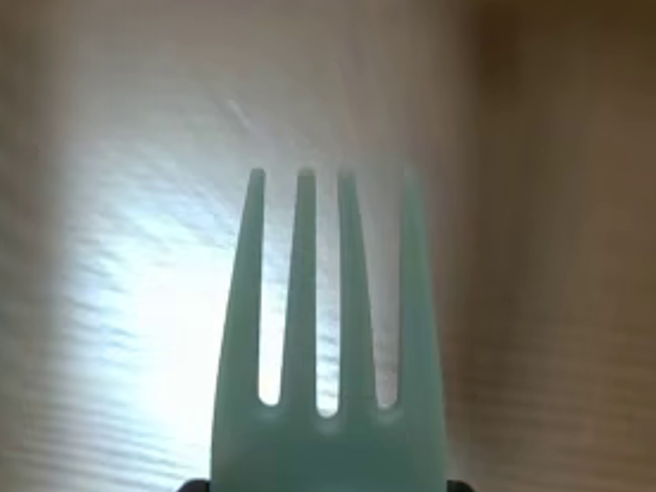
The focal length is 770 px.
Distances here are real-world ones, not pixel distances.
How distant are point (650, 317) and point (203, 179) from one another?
0.106 meters

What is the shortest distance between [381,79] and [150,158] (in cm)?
5.4

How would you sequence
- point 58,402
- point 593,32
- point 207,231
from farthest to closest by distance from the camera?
point 58,402
point 207,231
point 593,32

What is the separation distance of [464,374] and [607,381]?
0.033 meters

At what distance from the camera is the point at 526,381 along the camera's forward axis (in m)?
0.184

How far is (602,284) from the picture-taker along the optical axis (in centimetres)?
17.3

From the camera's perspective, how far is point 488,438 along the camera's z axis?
0.627 feet

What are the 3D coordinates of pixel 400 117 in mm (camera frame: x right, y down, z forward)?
(15, -27, 164)

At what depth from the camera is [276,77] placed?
0.534 ft

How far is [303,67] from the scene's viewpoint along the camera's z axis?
0.530ft

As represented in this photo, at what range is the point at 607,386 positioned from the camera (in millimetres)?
182

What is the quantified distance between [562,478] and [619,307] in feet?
0.161

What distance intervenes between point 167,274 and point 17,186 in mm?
40

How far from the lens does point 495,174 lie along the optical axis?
0.166 m

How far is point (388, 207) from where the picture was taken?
0.561 ft

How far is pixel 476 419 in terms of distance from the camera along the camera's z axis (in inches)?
7.46

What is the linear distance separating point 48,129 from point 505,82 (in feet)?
0.328

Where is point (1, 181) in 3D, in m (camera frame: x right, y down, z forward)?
(-0.076, -0.015, 0.179)

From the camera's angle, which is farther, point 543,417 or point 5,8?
point 543,417

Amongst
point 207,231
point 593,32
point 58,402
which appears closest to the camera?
point 593,32

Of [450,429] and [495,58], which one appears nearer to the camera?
[495,58]

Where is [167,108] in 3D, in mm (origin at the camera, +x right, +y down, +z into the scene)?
(-35, -30, 168)

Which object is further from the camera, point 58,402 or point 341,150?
point 58,402
